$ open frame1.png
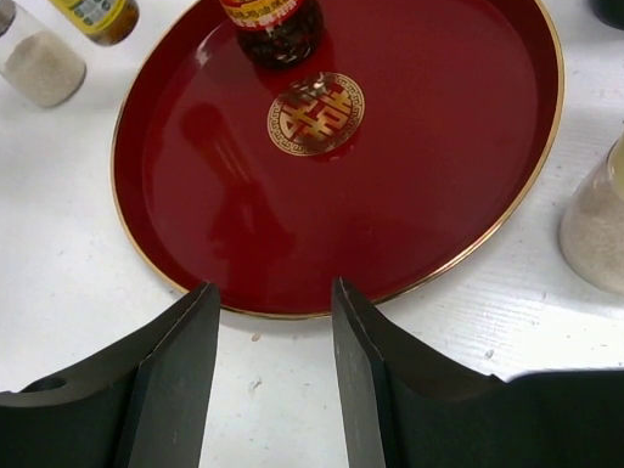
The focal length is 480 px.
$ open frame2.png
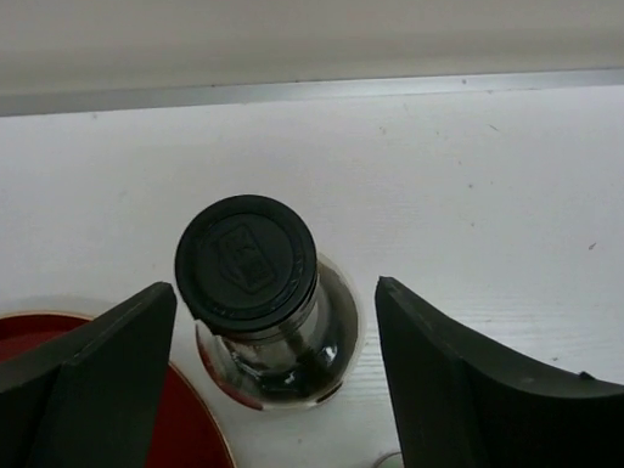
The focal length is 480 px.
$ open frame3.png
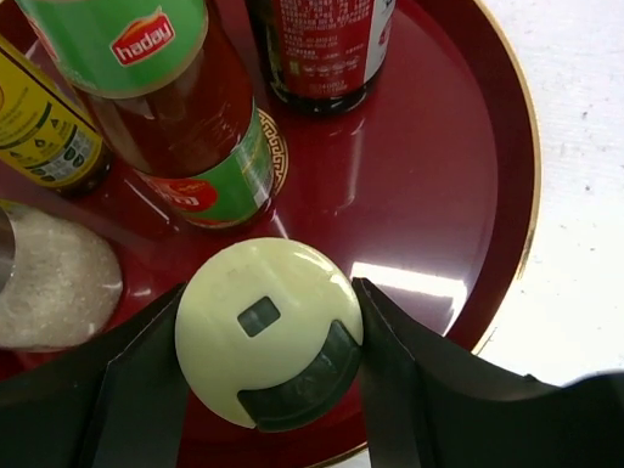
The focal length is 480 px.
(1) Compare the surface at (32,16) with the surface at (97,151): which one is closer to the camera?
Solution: the surface at (32,16)
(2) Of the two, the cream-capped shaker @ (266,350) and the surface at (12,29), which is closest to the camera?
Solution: the cream-capped shaker @ (266,350)
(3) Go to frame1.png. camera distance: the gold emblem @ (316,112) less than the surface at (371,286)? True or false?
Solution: false
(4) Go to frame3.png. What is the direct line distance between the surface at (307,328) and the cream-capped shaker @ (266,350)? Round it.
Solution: 0.01 meters
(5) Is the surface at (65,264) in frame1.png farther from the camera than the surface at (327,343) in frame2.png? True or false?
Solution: true
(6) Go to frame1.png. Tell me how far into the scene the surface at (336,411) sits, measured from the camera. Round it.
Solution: 0.26 meters
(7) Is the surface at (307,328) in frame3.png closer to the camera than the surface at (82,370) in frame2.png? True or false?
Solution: false
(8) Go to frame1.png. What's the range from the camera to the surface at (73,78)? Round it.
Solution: 0.42 meters
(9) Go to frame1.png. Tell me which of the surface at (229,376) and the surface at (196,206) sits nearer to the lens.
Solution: the surface at (229,376)
